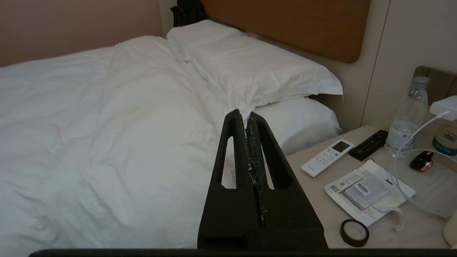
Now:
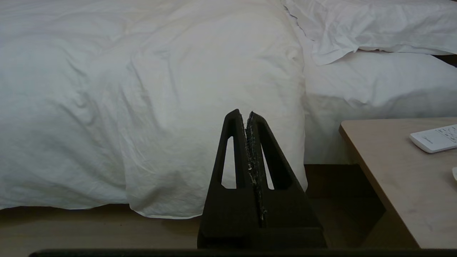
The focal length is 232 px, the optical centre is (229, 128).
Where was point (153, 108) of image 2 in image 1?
[113, 211]
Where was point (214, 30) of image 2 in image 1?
[144, 128]
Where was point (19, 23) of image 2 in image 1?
out of view
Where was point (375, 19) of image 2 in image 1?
[259, 87]
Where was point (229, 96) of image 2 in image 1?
[171, 183]
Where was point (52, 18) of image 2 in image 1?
out of view
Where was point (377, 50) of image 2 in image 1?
[268, 103]
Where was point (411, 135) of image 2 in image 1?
[301, 167]
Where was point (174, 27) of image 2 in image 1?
[109, 132]
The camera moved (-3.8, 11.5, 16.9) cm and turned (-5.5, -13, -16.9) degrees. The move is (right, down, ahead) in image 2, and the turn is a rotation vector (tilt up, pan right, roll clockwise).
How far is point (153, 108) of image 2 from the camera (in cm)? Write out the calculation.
In image 1: (113, 211)
Lens distortion: small
Without the rotation = (113, 211) rotated by (5.5, 13, 16.9) degrees = (161, 155)
Shift in y = 155 - 108 = 47 px
Pixels from centre = 155 - 128 = 27 px
Depth = (focal length * move down - pixels from centre * move ahead) / shift = (232 * 11.5 - 27 * 16.9) / 47 = (2668 - 456.3) / 47 = 2211.7 / 47 = 47.1 cm
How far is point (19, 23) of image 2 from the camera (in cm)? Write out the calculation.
In image 1: out of view, so can't triangulate
Estimated depth ~ 77.6 cm
